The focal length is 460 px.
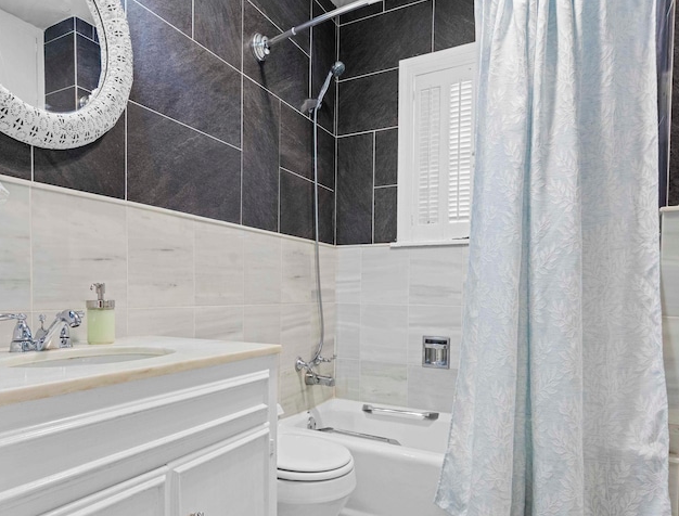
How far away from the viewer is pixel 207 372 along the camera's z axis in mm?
955

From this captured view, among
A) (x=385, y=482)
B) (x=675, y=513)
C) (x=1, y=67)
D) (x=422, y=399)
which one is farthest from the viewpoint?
(x=422, y=399)

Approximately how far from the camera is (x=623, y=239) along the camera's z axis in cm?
142

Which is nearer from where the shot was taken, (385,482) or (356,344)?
(385,482)

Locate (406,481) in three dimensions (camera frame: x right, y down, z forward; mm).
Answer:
(241, 811, 1647)

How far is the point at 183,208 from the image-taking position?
1584 mm

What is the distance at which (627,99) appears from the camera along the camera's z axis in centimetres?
143

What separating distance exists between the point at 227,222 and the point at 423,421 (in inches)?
53.6

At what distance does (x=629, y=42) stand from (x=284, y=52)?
4.66ft

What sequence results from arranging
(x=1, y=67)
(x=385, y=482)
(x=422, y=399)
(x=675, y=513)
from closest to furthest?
1. (x=1, y=67)
2. (x=675, y=513)
3. (x=385, y=482)
4. (x=422, y=399)

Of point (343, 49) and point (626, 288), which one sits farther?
point (343, 49)

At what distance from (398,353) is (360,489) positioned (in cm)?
80

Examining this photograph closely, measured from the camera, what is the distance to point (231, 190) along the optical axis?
5.93 ft

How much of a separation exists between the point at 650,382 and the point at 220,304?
4.74ft

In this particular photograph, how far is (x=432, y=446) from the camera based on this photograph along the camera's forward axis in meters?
2.23

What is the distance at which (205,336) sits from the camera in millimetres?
1654

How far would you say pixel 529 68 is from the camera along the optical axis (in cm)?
146

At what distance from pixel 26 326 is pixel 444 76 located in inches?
84.0

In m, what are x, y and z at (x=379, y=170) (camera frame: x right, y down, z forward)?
(0.22, -0.48, 2.51)

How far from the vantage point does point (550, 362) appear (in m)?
1.35

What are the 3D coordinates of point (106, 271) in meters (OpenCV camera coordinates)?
(-0.67, 0.04, 1.30)

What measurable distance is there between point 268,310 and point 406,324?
2.53ft

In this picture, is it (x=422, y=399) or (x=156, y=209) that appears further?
(x=422, y=399)
